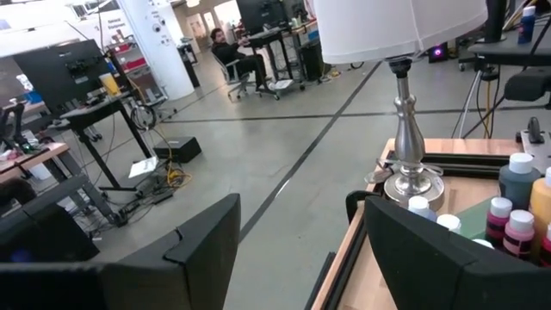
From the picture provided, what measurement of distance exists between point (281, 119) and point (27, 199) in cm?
255.4

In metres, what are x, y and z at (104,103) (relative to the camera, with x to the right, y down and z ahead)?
(-1.537, -0.479, 2.452)

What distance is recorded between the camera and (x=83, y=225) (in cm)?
255.1

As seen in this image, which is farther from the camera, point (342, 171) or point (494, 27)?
point (342, 171)

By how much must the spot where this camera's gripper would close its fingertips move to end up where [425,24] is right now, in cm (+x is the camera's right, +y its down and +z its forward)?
(18.4, -19.4, 25.2)

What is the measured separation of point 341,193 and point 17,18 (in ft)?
16.52

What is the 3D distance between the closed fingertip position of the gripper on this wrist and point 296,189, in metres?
2.14

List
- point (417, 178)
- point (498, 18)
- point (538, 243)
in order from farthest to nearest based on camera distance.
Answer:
1. point (498, 18)
2. point (417, 178)
3. point (538, 243)

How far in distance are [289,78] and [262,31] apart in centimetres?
99.3

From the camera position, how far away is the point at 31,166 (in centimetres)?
201.3

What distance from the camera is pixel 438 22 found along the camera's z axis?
363mm

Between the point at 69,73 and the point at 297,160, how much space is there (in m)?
2.07

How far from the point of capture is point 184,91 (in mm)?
5548

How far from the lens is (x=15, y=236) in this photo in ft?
6.03

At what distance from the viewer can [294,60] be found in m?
4.60

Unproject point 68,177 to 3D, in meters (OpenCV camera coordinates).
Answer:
(-1.830, 0.175, 2.410)

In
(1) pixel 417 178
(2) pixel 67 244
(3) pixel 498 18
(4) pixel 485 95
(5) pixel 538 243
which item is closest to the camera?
(5) pixel 538 243

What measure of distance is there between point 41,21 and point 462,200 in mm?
5666

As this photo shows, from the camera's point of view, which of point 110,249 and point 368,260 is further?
point 110,249

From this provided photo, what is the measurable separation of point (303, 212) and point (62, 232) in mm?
1795

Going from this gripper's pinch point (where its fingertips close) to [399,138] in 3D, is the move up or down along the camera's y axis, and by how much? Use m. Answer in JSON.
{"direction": "up", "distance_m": 0.059}

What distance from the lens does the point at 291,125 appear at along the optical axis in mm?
3312

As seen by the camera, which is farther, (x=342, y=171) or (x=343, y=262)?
(x=342, y=171)

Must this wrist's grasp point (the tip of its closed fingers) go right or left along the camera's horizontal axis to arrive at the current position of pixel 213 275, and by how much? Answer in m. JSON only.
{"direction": "left", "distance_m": 0.028}

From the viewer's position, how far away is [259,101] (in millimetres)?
4422

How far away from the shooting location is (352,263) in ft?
1.74

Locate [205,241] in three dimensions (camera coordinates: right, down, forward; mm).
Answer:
(-18, 21, 70)
